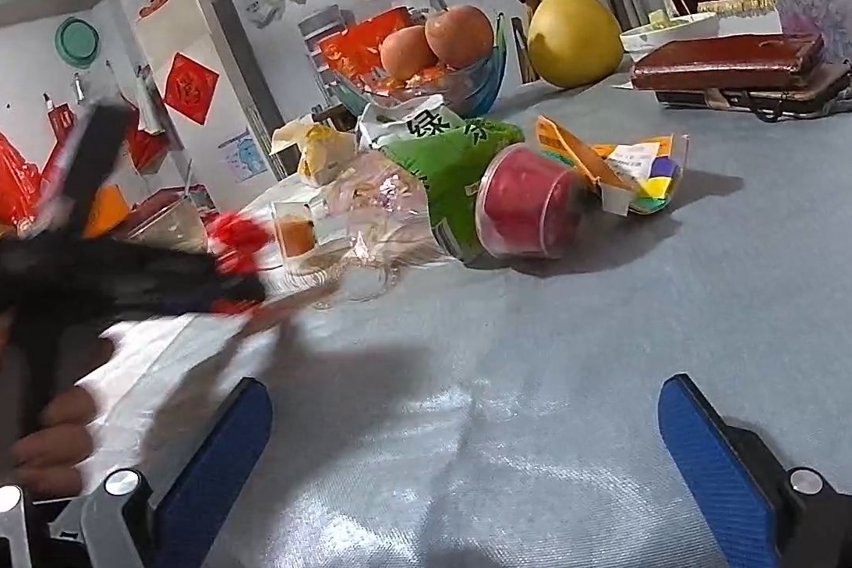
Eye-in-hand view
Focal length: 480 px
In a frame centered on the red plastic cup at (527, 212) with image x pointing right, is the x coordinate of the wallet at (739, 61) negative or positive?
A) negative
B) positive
B)
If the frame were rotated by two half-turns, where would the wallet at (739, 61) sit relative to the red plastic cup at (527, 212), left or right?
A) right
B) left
A)
